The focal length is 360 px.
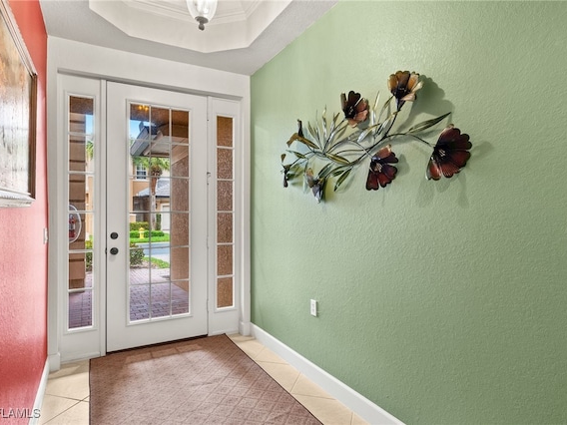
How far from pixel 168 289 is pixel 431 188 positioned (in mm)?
2458

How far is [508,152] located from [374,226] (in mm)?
789

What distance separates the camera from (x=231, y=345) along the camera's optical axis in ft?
10.3

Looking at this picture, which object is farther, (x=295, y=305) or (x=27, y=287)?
(x=295, y=305)

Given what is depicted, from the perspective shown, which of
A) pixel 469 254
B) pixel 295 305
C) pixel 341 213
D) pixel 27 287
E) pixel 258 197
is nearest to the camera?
pixel 469 254

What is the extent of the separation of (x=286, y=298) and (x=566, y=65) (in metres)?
2.24

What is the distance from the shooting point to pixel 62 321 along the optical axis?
283cm

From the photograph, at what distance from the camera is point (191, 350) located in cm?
304

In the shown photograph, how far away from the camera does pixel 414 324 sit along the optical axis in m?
1.75

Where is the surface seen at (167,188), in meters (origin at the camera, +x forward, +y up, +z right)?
(3.22, 0.22, -1.02)

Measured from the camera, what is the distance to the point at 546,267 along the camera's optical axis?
4.07 ft

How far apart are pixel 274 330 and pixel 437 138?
82.8 inches

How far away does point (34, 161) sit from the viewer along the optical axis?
178 cm

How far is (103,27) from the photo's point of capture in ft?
8.56

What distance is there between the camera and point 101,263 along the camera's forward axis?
298 centimetres

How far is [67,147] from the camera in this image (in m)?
2.85

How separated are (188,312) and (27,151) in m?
2.06

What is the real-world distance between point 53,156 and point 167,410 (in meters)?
1.98

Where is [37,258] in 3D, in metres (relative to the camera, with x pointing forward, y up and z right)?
(2.17, -0.27, -1.45)

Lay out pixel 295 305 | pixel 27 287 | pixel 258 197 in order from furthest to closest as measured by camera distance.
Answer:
pixel 258 197, pixel 295 305, pixel 27 287

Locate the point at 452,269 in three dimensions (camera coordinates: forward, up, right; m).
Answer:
(1.57, -0.25, 0.74)

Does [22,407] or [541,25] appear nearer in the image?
[541,25]
